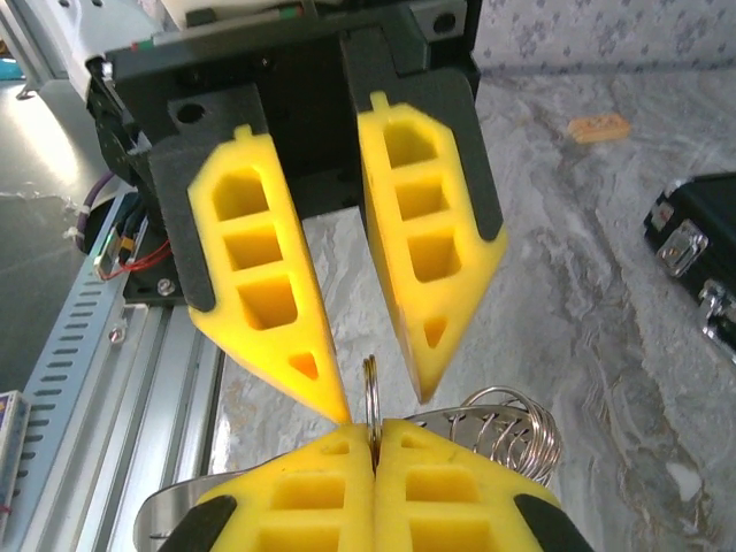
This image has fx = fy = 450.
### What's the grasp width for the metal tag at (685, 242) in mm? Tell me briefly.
I'd estimate 26 mm.

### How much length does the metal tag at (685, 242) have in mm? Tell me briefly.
It's about 37 mm long.

